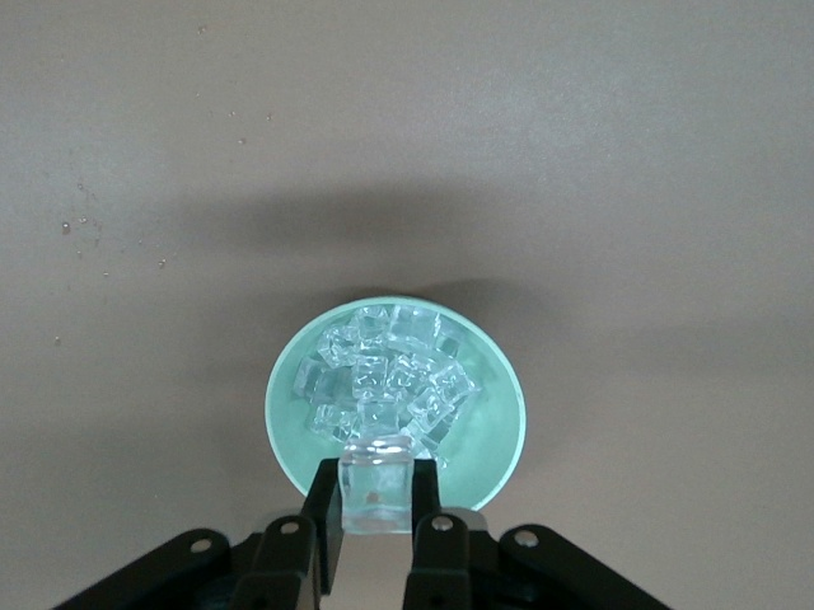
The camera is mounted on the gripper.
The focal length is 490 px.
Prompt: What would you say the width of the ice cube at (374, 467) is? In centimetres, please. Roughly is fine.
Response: 2

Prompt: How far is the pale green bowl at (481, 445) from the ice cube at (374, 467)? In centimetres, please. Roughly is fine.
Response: 14

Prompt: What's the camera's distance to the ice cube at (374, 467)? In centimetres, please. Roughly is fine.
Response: 15

